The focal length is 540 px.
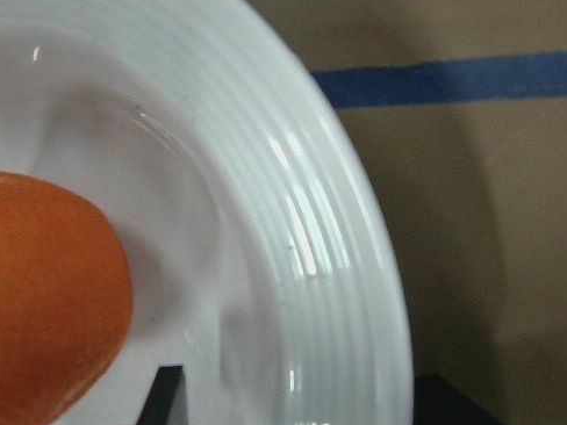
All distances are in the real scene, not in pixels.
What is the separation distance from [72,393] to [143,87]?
79 millimetres

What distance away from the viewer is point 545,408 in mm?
132

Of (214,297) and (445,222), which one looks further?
(214,297)

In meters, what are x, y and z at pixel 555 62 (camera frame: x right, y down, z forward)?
(0.059, -0.033, 0.119)

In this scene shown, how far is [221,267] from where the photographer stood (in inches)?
5.94

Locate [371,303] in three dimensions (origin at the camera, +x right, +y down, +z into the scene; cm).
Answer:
(1.8, 1.9, 11.3)

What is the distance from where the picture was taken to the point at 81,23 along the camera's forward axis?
0.421 ft

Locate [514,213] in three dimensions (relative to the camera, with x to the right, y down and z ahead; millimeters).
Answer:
(53, 0, 127)

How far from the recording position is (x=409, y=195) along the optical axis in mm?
136

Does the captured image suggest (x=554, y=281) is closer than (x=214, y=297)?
Yes

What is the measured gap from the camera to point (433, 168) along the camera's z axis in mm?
132

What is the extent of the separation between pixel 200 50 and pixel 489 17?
6.5cm

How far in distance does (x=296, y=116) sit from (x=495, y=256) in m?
0.06

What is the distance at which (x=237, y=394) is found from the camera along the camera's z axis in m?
0.15

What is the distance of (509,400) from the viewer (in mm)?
135

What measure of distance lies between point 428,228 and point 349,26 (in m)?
0.05

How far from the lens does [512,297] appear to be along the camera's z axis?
131mm

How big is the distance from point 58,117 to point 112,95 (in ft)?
0.08

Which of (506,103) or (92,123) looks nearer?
(506,103)

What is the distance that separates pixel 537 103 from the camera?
0.12 m

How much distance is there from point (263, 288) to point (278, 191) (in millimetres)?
28
